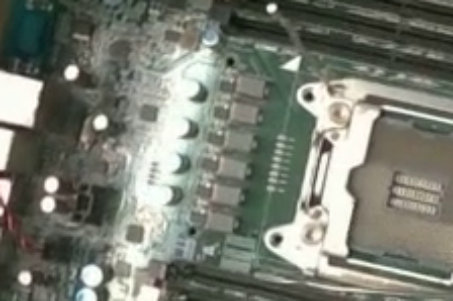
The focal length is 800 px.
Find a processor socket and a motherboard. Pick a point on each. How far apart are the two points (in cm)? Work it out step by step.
Processor socket: pixel (417, 180), depth ≈ 29.8 cm
Motherboard: pixel (350, 186), depth ≈ 29.9 cm
Offset across the image ≈ 2.5 cm
Depth offset = 29.9 − 29.8 = 0.1 cm
Distance = √(offset across the image² + depth offset²) = √(2.5² + 0.1²) = 2.5 cm
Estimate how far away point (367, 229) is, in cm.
29.9
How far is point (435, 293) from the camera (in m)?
0.299
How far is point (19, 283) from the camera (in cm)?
30.7
